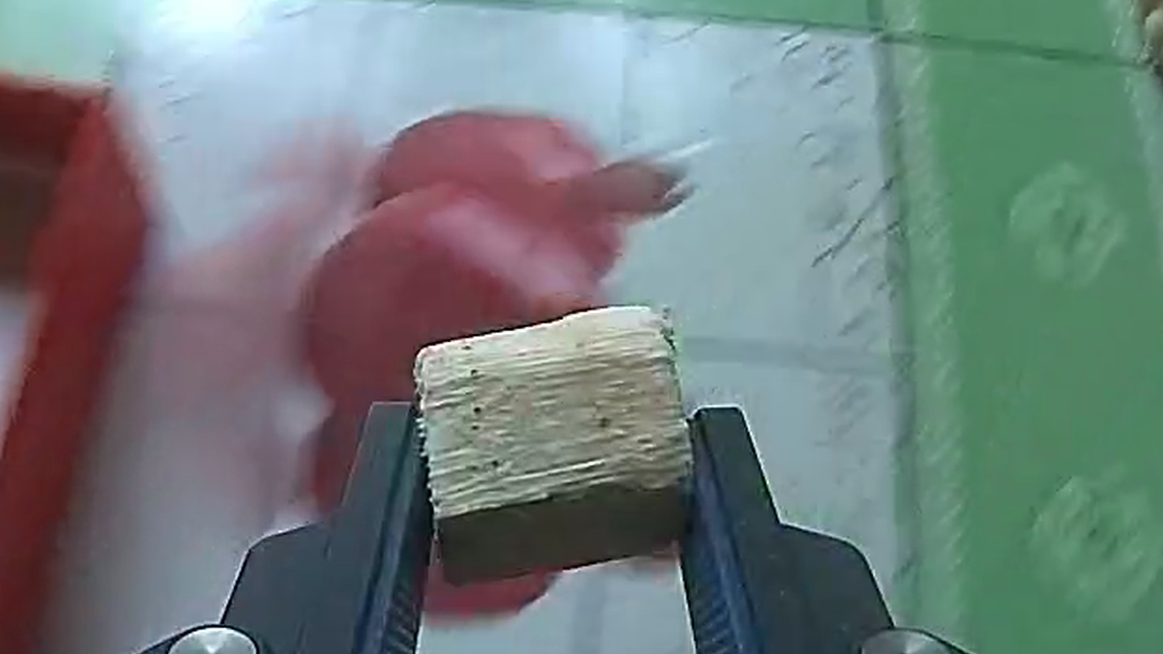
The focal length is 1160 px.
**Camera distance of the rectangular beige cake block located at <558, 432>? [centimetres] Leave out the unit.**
11.0

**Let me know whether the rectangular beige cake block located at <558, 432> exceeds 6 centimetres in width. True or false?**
false

